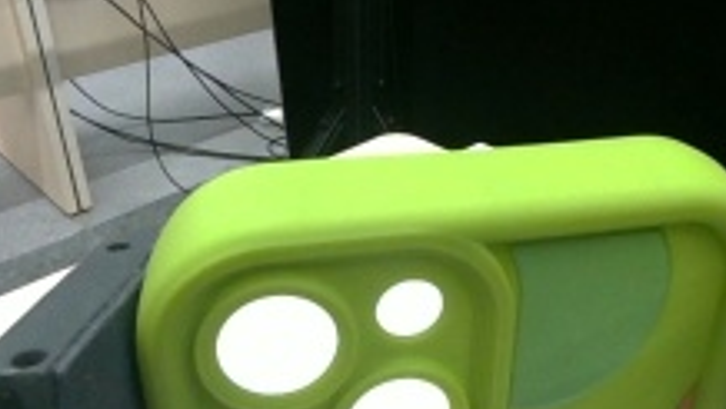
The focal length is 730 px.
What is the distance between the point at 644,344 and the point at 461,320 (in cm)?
2.5

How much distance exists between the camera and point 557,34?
1182 mm

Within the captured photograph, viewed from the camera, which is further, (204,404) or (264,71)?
(264,71)

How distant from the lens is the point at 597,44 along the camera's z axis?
1128 mm

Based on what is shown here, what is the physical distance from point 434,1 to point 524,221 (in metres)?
1.34

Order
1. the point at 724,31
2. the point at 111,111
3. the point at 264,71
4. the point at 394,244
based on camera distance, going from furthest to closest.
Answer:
the point at 264,71 → the point at 111,111 → the point at 724,31 → the point at 394,244

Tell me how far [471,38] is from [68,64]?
0.88 meters

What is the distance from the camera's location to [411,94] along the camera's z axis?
4.933ft

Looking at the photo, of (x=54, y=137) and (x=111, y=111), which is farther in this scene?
(x=111, y=111)

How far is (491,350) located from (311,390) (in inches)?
0.82

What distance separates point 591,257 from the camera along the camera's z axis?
0.266 feet

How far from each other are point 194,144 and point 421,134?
0.77 metres

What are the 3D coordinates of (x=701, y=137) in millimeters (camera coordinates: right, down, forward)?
(505, -99, 1050)

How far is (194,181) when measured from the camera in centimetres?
186.8

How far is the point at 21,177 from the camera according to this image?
1930 millimetres

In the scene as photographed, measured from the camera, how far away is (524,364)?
85mm

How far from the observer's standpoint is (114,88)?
230.8 centimetres

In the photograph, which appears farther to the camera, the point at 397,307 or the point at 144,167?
the point at 144,167

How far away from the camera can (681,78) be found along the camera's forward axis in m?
1.04

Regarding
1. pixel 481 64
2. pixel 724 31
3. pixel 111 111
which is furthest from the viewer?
pixel 111 111

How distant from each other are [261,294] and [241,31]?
1.83 metres

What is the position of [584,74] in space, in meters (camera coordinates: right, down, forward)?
(0.364, -0.213, 1.168)

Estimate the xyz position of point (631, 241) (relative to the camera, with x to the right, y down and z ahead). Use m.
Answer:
(0.031, 0.004, 0.081)
